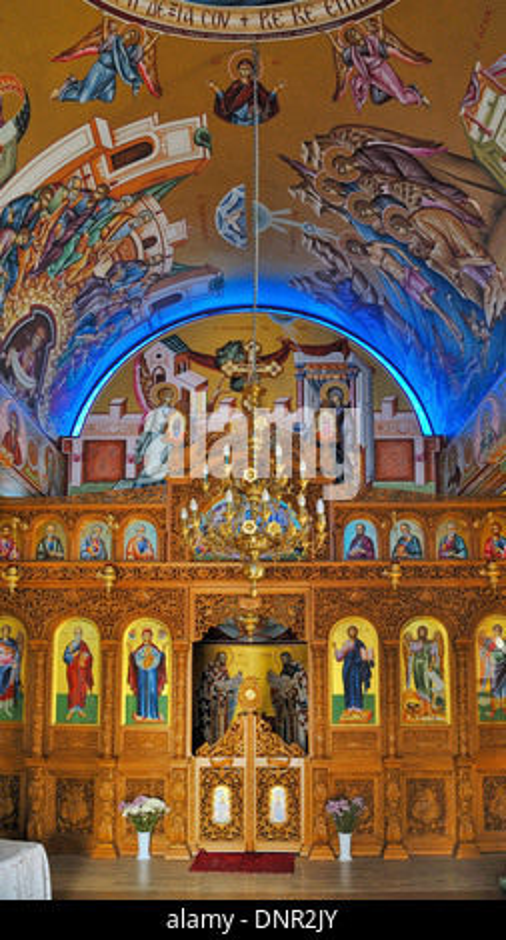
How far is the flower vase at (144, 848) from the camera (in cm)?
1197.7
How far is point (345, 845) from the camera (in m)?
12.039
